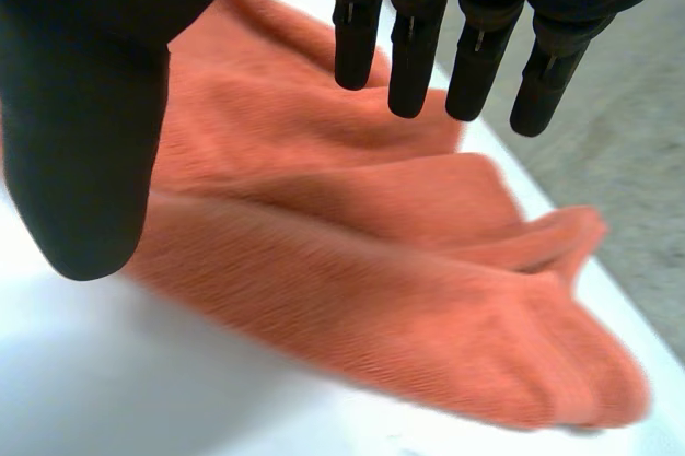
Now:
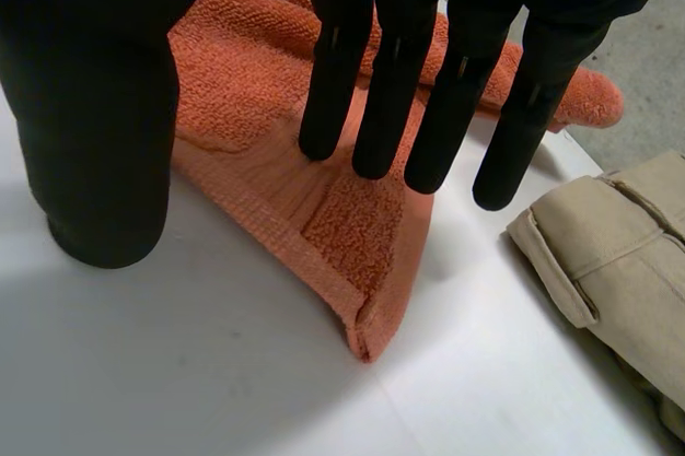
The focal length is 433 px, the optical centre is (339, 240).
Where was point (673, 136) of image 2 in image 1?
out of view
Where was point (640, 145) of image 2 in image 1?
out of view
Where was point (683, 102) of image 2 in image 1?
out of view
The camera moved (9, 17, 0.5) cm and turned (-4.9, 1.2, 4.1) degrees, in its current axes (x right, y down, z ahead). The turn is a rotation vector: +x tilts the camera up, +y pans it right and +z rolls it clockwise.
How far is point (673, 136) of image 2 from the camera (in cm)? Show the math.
Match in image 1: out of view, so can't triangulate
Depth by eye ≈ 49.3 cm
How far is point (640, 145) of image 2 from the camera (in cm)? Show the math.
Match in image 1: out of view, so can't triangulate
Depth by eye ≈ 51.5 cm
